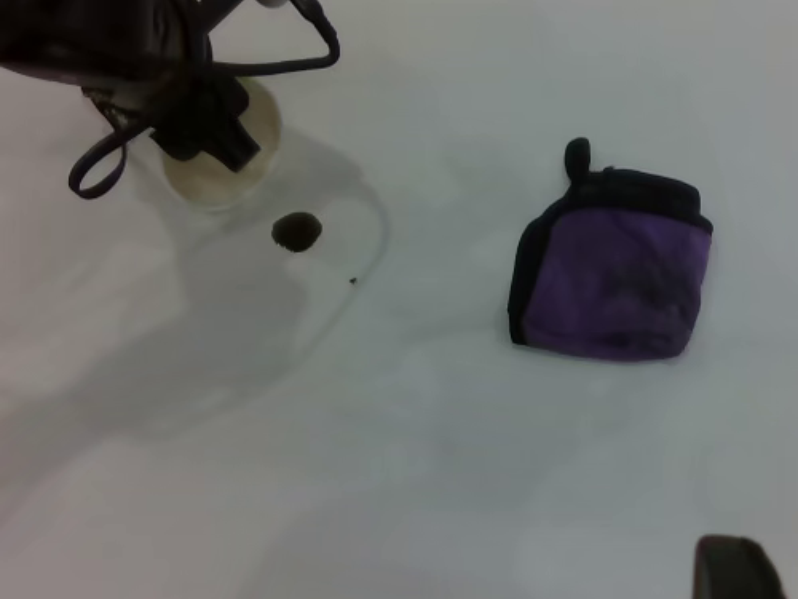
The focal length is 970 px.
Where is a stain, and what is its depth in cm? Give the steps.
Pixel: (296, 232)
Opposite edges: (272, 232), (321, 232)
Span in the image = 321 - 272 = 49 px
Physical span ~ 3.1 cm
Distance from the camera = focal length * physical span / span in the image = 970 * 3.1 / 49 = 61.4 cm
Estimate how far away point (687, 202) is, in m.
0.584
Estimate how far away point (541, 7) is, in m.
0.715
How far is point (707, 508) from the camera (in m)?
0.498
